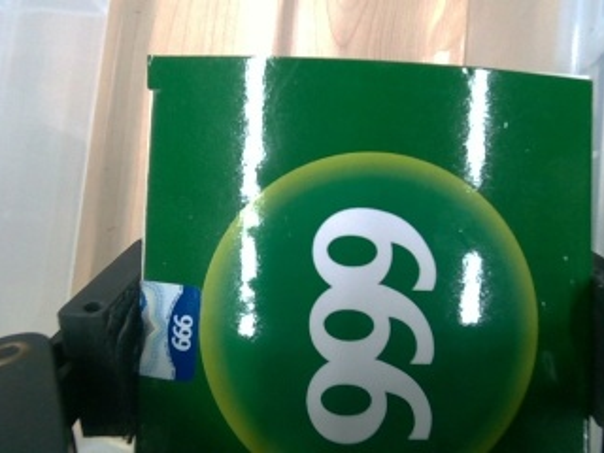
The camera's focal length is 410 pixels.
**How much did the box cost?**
The photo doesn't show what the box cost.

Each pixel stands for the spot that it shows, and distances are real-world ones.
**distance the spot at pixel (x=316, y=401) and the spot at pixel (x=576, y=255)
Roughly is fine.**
5 cm.

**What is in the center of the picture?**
A glossy green box

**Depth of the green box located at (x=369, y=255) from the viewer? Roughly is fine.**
7 cm.

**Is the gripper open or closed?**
Open, around a box

